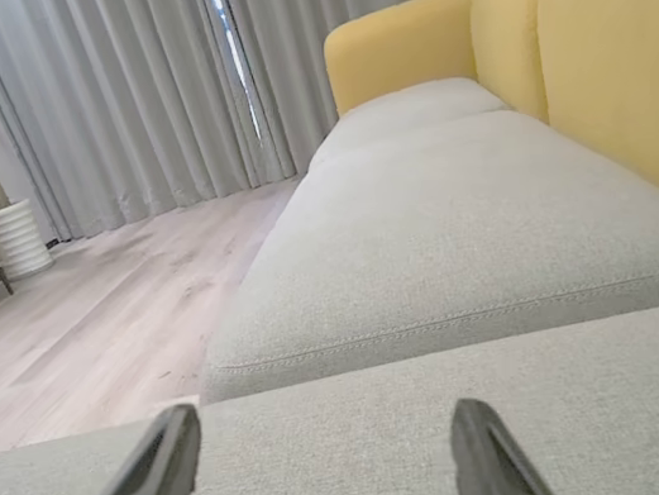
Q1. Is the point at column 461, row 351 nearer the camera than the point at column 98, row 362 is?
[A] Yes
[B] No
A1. A

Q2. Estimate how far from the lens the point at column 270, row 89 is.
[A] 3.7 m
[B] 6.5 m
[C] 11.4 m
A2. A

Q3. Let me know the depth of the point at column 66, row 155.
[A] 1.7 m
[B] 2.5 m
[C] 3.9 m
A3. C

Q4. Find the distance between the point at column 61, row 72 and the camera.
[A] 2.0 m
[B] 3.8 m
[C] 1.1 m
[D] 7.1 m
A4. B

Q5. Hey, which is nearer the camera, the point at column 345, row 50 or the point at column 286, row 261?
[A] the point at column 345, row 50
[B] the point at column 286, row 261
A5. B

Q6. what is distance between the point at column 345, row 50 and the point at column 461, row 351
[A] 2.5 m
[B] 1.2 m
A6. A

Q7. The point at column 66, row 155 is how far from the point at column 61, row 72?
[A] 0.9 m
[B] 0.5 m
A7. B

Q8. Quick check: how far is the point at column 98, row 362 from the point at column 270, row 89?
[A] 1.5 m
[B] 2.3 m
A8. B

